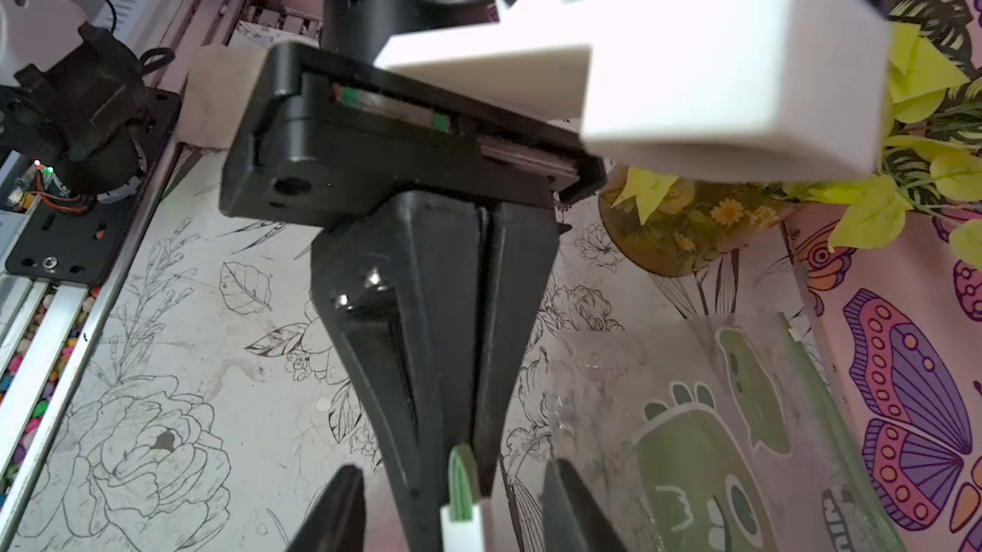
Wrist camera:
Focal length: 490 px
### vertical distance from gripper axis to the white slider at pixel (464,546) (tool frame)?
Down by 1.2 cm.

